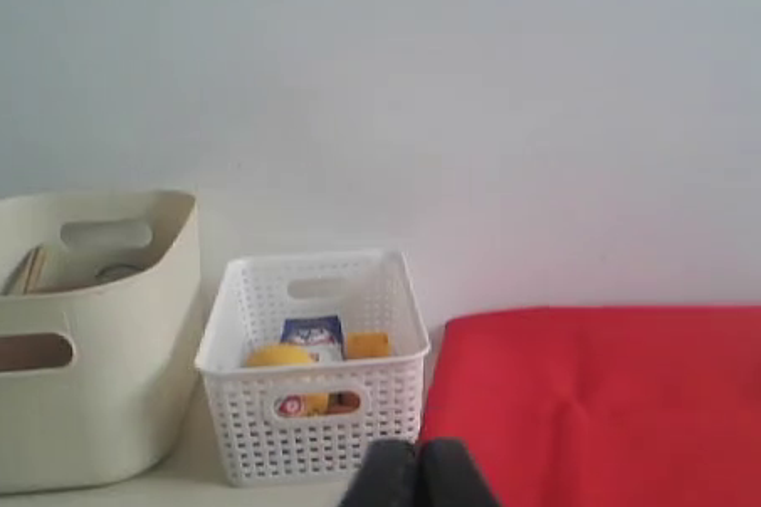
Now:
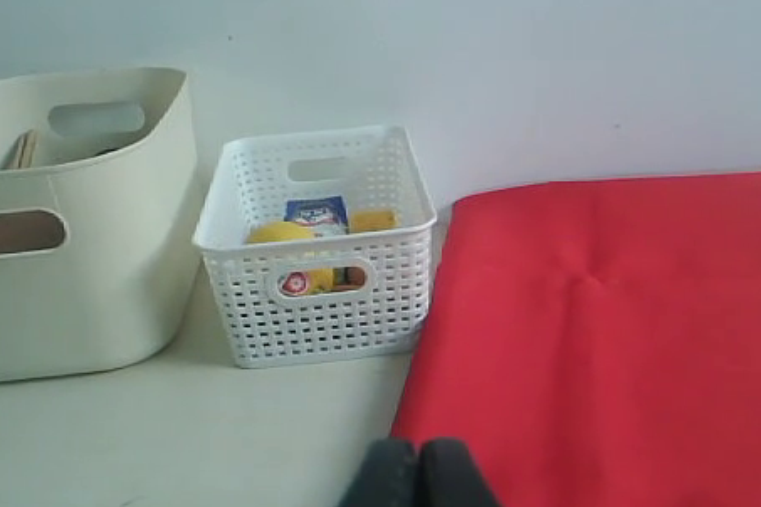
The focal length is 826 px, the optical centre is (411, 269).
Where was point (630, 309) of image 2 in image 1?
[616, 439]
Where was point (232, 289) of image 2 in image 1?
[229, 410]
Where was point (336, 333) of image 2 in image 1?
[329, 454]
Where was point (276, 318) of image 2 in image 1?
[270, 438]
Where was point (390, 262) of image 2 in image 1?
[384, 388]
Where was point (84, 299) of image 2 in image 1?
[85, 417]
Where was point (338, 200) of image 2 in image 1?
[335, 319]
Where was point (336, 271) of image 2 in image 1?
[331, 394]
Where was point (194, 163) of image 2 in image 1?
[198, 280]
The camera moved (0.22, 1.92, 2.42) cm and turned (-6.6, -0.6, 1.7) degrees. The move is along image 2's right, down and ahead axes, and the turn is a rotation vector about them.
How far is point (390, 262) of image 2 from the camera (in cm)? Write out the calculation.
Match in image 1: (384, 388)
Lens distortion: small
With the camera's turn undone = (384, 388) rotated by (6.6, 0.6, -1.7) degrees = (395, 293)
Parallax in y = 293 - 262 = 31 px
Pixels from centre = 293 - 269 = 24 px
Depth = (focal length * move down - pixels from centre * move ahead) / parallax = (826 * 1.92 - 24 * 2.42) / 31 = (1585.92 - 58.08) / 31 = 1527.84 / 31 = 49.3 cm
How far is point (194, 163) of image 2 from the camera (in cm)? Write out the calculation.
Match in image 1: (198, 280)
Lens distortion: small
With the camera's turn undone = (198, 280) rotated by (6.6, 0.6, -1.7) degrees = (205, 191)
Parallax in y = 191 - 163 = 28 px
Pixels from centre = 191 - 269 = -78 px
Depth = (focal length * move down - pixels from centre * move ahead) / parallax = (826 * 1.92 - (-78) * 2.42) / 28 = (1585.92 - (-188.76)) / 28 = 1774.68 / 28 = 63.4 cm
